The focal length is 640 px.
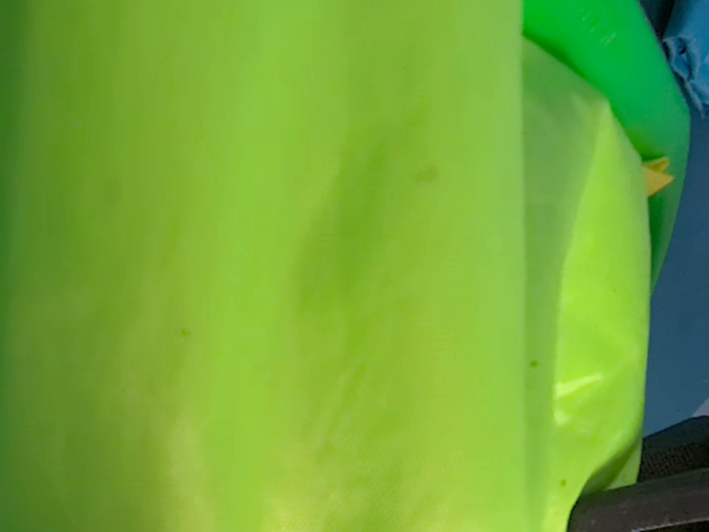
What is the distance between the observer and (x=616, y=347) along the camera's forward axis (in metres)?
0.20

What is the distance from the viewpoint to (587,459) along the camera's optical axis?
0.19 metres

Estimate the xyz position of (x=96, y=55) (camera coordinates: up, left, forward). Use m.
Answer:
(0.017, 0.022, 0.056)

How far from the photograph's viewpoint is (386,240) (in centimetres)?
7.4

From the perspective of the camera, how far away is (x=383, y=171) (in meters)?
0.07

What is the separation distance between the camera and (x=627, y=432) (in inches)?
8.06

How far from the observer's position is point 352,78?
7.1 centimetres

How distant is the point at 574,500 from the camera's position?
0.627 ft

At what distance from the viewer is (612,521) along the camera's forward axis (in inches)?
7.49

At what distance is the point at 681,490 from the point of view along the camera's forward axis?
0.19 metres

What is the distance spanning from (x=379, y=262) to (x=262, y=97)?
21 millimetres

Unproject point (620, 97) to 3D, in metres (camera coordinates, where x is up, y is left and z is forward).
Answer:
(0.036, -0.061, 0.191)

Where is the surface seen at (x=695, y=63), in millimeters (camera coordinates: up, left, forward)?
(119, -216, 546)
